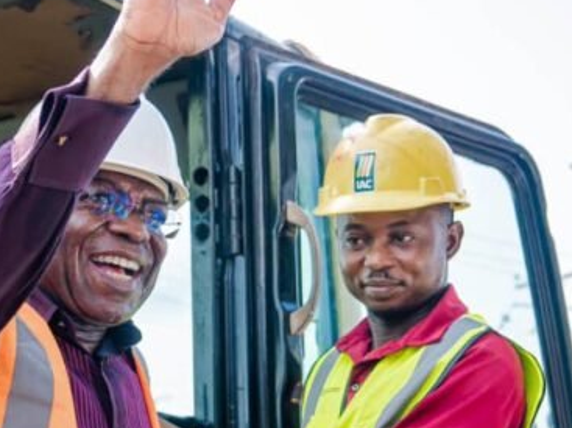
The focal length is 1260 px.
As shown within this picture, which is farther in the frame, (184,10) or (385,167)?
(385,167)

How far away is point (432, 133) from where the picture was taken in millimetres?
3198

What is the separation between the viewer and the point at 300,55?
9.69ft

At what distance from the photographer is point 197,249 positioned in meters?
2.70

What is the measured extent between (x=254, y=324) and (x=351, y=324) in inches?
20.2

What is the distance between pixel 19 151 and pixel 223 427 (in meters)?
1.13

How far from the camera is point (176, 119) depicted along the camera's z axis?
3.03 meters

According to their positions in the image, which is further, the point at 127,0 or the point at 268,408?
the point at 268,408

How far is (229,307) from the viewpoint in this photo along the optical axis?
2.64 m

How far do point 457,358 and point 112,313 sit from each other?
975 mm

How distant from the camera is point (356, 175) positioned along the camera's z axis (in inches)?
117

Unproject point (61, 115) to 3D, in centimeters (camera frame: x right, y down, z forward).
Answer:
(-28, -12, 159)

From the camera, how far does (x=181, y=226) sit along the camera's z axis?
2601 mm

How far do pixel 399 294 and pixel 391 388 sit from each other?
0.91 feet

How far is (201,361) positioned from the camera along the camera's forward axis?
2.65 metres

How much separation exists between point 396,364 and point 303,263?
321 mm

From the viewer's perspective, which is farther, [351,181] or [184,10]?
[351,181]

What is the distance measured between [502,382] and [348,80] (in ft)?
2.65

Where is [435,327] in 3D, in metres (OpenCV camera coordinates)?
(0.35, 0.27, 2.98)

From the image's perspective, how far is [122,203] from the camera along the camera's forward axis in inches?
86.8

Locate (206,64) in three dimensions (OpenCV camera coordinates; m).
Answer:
(-0.17, -0.33, 2.75)
